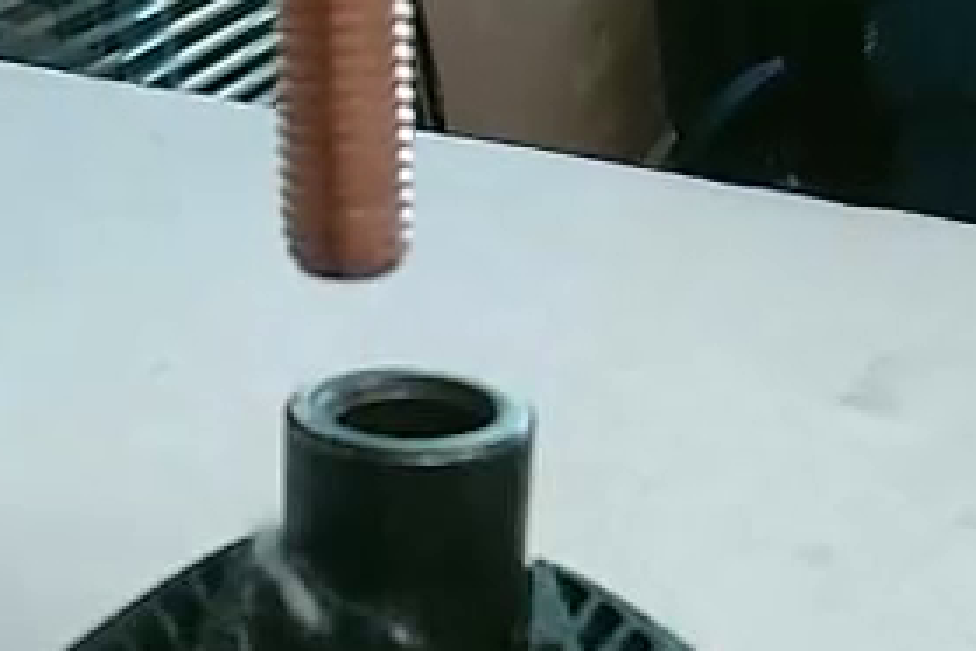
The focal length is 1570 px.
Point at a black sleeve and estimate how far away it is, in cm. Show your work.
Pixel: (407, 610)
Edges: (252, 621), (528, 626)
Size in the image = sqrt((528 - 252)^2 + (626 - 621)^2) = 276 px
Real size ≈ 2.4 cm
Depth = focal length * real size / size in the image = 1570 * 2.4 / 276 = 13.7 cm
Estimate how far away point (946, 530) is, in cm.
32.8
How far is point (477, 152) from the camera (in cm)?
51.1
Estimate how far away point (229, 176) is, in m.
0.506
